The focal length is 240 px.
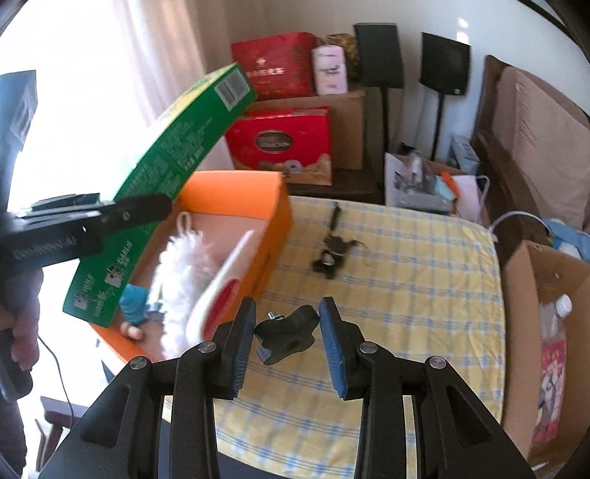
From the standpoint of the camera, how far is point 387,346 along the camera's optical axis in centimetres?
23.2

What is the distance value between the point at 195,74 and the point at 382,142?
0.730 meters

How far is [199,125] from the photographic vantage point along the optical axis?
0.153 metres

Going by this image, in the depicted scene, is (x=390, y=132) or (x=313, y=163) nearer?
(x=313, y=163)

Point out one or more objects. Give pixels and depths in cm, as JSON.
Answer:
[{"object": "checked table", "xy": [407, 293], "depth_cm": 27.1}, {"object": "white duster", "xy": [186, 278], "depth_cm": 24.8}, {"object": "small black knob", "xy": [288, 331], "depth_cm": 11.9}]

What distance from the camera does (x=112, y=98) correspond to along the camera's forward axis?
0.929ft

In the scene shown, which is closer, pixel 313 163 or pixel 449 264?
pixel 449 264

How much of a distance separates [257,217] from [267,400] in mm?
281

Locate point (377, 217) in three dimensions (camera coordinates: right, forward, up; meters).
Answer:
(0.133, 0.362, 0.035)

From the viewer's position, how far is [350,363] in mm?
70

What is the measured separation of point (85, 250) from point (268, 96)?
2.255 ft

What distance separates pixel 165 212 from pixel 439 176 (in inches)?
29.44

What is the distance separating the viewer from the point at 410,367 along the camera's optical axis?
6.6 cm

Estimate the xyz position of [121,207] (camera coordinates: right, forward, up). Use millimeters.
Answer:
(-99, 107, 19)

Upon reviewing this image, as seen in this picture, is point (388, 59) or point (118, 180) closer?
point (118, 180)

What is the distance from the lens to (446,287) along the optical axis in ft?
0.868

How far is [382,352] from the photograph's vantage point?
0.235 ft

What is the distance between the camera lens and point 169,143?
0.137 meters
